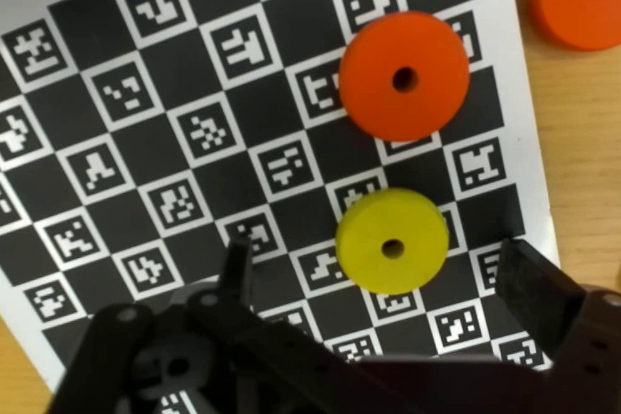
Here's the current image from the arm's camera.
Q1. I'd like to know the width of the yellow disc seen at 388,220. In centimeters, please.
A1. Roughly 3.7cm.

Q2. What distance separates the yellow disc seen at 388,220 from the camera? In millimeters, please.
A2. Roughly 148mm.

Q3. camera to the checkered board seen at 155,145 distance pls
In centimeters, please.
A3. Roughly 15.0cm.

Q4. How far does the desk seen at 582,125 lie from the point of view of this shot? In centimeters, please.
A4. Roughly 15.2cm.

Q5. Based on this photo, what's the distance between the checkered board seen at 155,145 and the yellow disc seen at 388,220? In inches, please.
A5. Roughly 3.1in.

